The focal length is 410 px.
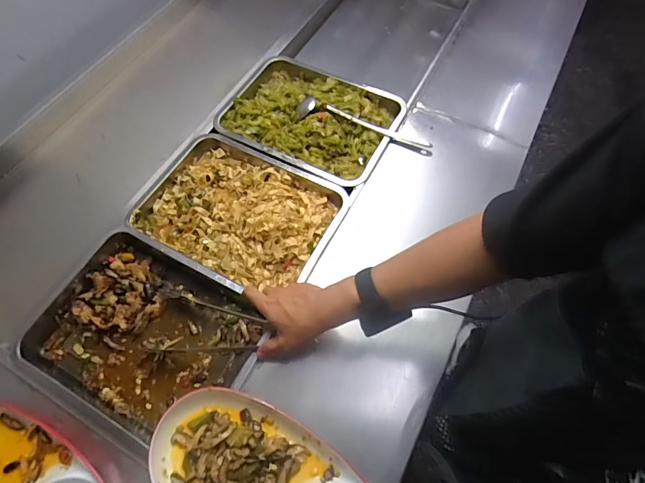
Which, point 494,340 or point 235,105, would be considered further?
point 235,105

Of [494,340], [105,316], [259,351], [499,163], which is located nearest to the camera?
[494,340]

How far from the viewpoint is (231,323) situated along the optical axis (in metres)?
0.689

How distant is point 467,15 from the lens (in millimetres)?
1051

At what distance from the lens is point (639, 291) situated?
0.246 m

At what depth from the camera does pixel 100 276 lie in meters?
0.708

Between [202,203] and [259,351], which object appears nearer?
[259,351]

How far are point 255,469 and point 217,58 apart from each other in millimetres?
929

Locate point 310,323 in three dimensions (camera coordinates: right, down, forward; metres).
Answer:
(-0.015, 0.103, 0.521)

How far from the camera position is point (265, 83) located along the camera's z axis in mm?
940

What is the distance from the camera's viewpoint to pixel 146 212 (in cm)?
78.0

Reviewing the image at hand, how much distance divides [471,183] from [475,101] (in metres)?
0.593

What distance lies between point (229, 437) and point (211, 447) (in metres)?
0.025

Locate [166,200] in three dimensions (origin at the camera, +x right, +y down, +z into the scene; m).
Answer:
(-0.300, -0.079, 0.781)

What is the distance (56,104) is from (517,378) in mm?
1036

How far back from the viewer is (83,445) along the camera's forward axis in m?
0.593

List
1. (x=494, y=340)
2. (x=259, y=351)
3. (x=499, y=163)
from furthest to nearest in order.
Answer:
1. (x=499, y=163)
2. (x=259, y=351)
3. (x=494, y=340)

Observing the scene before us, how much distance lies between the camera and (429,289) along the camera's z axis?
46.4 centimetres

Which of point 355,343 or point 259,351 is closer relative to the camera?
point 259,351

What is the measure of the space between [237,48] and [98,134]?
41.0 cm

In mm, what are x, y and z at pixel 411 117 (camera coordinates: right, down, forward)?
(191, -265, 856)

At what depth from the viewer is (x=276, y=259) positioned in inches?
27.63

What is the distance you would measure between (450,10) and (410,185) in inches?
30.23
